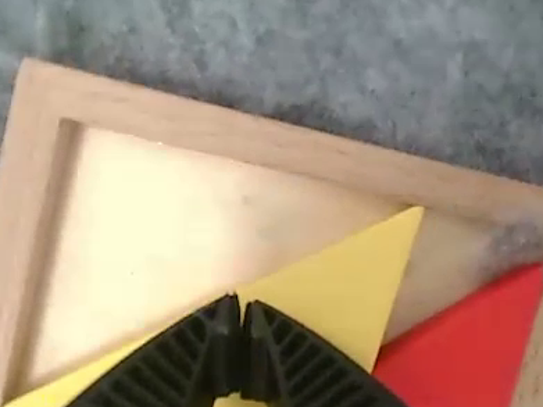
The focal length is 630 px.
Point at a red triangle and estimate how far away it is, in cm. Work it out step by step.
Pixel: (454, 366)
Endpoints: (396, 340), (517, 376)
Apparent span = √((517 - 396)² + (376 - 340)²) = 126 px
True span ≈ 2.5 cm
Distance = focal length × true span / apparent span = 630 × 2.5 / 126 = 12.5 cm
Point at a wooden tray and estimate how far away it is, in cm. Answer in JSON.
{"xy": [140, 202], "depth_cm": 13.1}
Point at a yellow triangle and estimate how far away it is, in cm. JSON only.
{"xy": [340, 289], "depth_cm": 12.8}
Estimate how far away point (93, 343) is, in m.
0.14
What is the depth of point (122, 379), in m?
0.10
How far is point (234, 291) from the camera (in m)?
0.13
